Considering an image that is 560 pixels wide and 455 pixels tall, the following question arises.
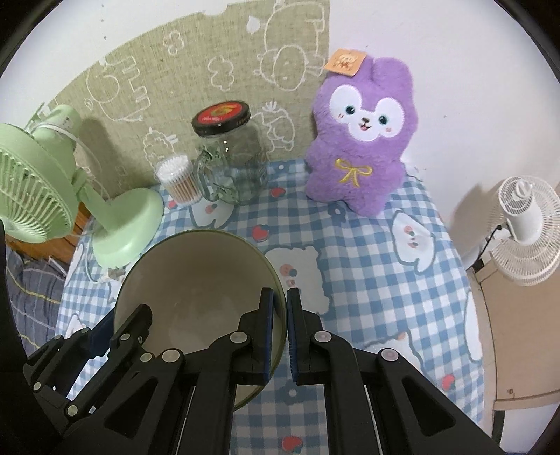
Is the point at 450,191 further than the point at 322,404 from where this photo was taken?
Yes

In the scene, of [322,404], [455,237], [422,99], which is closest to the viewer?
[322,404]

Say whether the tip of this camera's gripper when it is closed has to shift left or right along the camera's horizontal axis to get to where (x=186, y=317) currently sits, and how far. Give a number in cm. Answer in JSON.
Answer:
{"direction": "left", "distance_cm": 7.7}

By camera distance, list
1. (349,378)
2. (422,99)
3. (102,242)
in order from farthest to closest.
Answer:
(102,242)
(422,99)
(349,378)

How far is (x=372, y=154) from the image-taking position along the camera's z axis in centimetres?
21.9

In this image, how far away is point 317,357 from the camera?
7.1cm

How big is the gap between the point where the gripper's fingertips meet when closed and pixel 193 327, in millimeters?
83

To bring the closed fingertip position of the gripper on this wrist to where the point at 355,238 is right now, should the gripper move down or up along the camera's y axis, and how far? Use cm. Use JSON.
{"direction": "up", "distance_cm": 3.9}

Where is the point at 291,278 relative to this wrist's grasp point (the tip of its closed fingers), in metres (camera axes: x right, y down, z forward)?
(0.015, 0.008, 0.123)

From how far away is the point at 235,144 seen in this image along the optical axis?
0.759 feet

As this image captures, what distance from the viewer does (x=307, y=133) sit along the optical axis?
12.42 inches

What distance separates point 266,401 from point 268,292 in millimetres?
156

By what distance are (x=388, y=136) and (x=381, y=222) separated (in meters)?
0.122

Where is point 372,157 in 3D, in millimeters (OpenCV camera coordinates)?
(110, -96, 221)

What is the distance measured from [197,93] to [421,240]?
0.379 metres

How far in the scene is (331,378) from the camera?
57 millimetres

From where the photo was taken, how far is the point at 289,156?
0.353m

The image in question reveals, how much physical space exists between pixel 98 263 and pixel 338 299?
39.6 cm

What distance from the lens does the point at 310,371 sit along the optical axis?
0.065 m

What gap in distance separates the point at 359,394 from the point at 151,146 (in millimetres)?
411

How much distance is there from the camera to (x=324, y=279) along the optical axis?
246 millimetres

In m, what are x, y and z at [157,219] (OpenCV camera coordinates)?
(-0.201, -0.035, 0.317)

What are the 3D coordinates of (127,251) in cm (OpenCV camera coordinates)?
(-24.0, 1.7, 28.2)

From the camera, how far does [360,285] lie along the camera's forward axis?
23.8 cm

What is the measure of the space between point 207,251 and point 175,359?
98 mm

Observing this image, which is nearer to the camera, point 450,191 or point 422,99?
point 422,99
